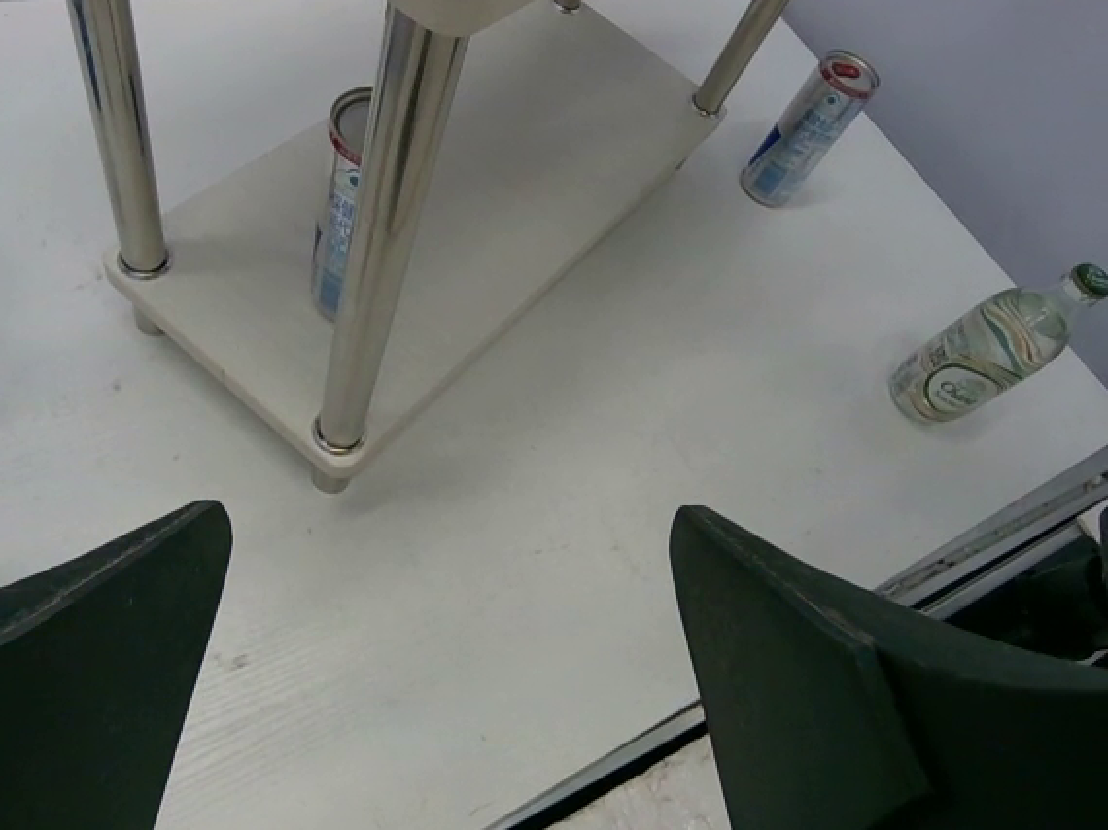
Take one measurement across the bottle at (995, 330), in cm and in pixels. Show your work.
Real size: about 6.2 cm
Edges: (978, 305), (1026, 376)
Size in pixels = sqrt((1026 - 978)^2 + (376 - 305)^2) = 86 px
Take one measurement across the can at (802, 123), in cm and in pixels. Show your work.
Real size: about 4.9 cm
Edges: (786, 112), (831, 145)
Size in pixels = sqrt((831 - 786)^2 + (145 - 112)^2) = 56 px
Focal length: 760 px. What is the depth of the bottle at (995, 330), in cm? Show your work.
Distance from the camera = focal length * real size / size in pixels = 760 * 6.2 / 86 = 54.8 cm
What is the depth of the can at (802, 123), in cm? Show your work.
Distance from the camera = focal length * real size / size in pixels = 760 * 4.9 / 56 = 66.5 cm
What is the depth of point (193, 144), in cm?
58.0
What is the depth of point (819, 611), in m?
0.089
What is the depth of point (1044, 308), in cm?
52.9
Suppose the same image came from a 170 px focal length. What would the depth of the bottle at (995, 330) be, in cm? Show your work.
Distance from the camera = focal length * real size / size in pixels = 170 * 6.2 / 86 = 12.3 cm
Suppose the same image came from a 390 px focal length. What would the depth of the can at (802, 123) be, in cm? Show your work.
Distance from the camera = focal length * real size / size in pixels = 390 * 4.9 / 56 = 34.1 cm
